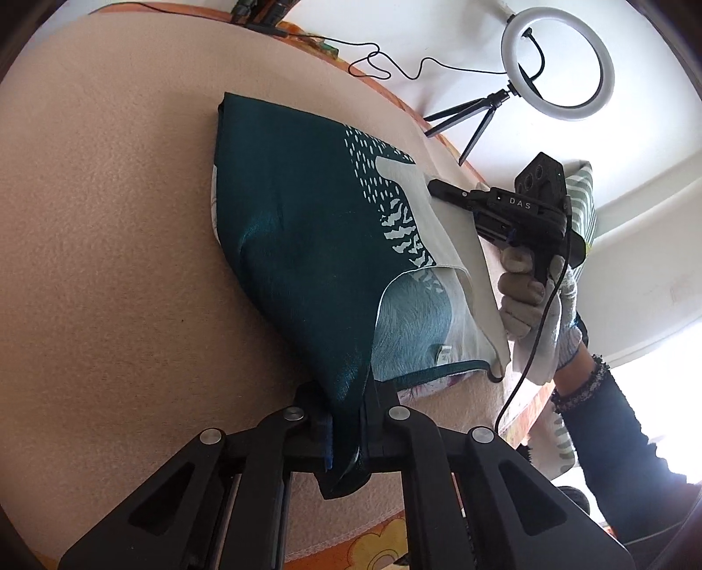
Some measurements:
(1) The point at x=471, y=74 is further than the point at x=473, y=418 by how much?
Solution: Approximately 19.4 cm.
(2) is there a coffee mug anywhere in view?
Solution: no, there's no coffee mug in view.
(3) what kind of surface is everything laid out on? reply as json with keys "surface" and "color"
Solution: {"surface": "soft fabric cover", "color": "peachy tan"}
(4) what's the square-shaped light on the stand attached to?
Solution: it's actually ring-shaped, and it's on a black tripod
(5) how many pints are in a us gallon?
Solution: 8 pints
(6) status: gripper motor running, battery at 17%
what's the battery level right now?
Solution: 17%
